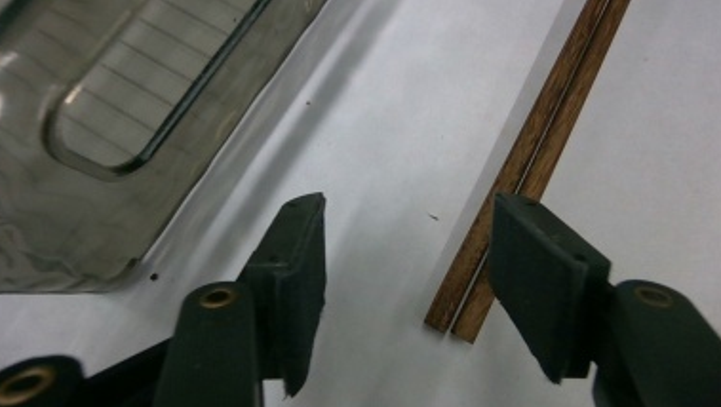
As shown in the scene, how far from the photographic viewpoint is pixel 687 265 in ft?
0.412

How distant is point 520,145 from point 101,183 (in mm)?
115

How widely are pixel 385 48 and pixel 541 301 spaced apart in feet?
0.337

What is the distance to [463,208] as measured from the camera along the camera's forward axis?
0.431 ft

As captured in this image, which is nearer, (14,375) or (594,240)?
(14,375)

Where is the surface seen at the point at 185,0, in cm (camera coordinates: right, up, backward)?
(-6.2, 7.3, -14.8)

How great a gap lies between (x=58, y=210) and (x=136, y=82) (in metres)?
0.071

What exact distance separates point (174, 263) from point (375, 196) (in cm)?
6.6

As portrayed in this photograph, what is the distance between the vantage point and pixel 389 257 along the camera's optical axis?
0.423 feet

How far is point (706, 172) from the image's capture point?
13.2 cm

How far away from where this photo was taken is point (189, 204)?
0.133 m

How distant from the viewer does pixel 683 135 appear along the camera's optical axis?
0.134 metres

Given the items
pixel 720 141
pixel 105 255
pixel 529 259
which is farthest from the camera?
pixel 720 141

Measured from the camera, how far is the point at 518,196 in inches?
3.62

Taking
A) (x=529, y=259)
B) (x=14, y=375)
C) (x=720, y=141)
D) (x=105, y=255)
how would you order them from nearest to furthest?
1. (x=14, y=375)
2. (x=529, y=259)
3. (x=105, y=255)
4. (x=720, y=141)

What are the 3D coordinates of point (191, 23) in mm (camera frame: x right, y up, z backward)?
(-59, 63, -146)

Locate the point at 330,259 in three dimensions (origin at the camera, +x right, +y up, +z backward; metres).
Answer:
(-0.009, -0.017, -0.129)

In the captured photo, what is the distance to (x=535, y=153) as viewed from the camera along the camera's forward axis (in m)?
0.128

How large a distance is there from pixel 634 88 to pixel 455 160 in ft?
0.226

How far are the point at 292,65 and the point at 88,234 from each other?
0.081m

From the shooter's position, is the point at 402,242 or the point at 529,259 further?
the point at 402,242

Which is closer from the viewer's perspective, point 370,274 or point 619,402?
point 619,402

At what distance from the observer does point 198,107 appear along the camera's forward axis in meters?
0.111
